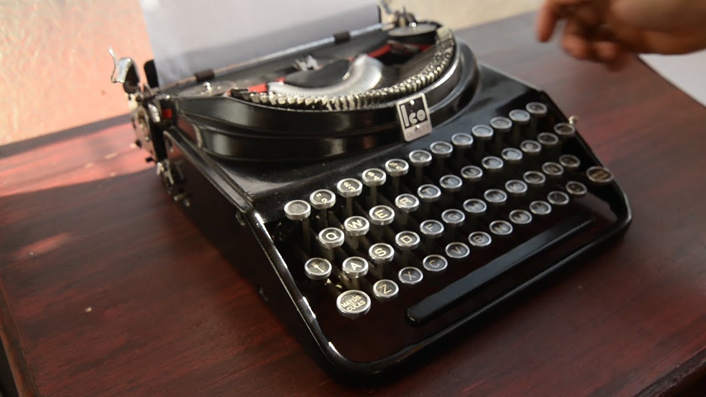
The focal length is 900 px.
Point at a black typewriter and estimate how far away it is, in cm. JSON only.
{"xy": [378, 184], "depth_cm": 51.3}
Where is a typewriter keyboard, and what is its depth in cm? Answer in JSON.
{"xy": [438, 224], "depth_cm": 51.8}
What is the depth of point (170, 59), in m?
0.576
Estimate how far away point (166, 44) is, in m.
0.574
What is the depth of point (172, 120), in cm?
54.9
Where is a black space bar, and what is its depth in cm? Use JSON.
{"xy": [494, 269], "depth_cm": 50.4}
